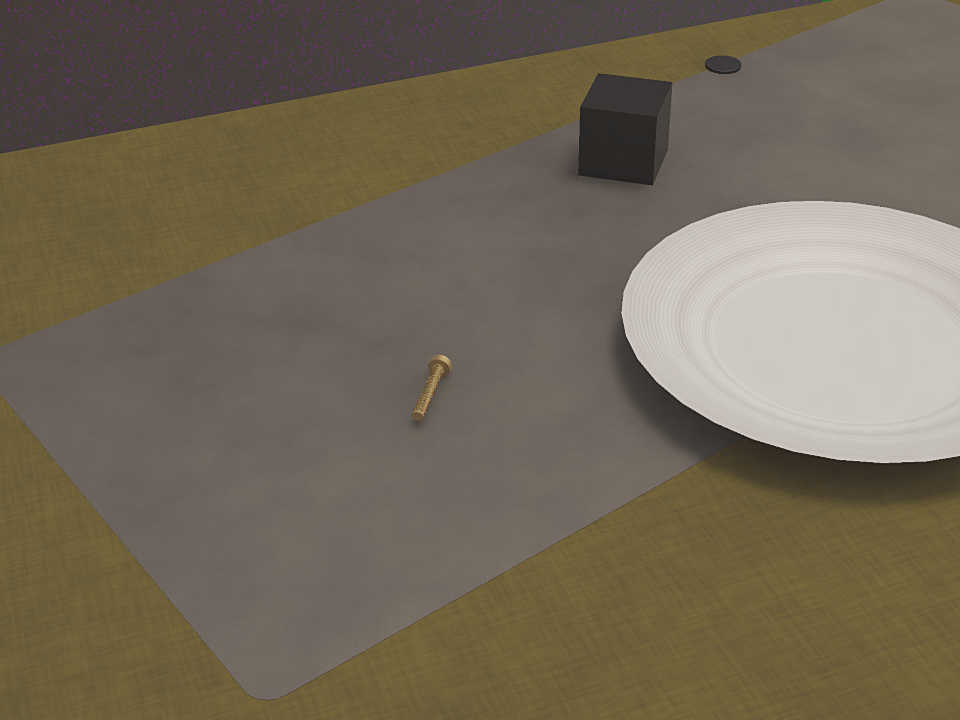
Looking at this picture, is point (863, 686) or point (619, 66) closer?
point (863, 686)

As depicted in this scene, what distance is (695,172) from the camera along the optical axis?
0.76 metres

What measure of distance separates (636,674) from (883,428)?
15.8 cm

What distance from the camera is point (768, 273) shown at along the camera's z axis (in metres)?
0.68

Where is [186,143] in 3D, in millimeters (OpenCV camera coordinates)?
(-157, -116, 796)

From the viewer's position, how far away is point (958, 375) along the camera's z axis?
24.29 inches

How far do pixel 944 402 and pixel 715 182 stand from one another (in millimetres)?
197

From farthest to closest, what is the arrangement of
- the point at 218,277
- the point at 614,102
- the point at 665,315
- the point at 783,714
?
the point at 614,102 → the point at 218,277 → the point at 665,315 → the point at 783,714

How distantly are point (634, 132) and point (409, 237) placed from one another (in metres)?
0.12

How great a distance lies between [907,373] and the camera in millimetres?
619

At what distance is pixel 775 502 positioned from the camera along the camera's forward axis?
564 mm

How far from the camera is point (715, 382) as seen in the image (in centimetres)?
60.6

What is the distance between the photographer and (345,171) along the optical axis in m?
0.77

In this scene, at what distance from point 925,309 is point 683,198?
141 millimetres

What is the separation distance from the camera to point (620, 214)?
2.396 ft

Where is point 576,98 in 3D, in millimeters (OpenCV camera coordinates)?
(54, -146, 830)

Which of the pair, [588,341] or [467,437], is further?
[588,341]
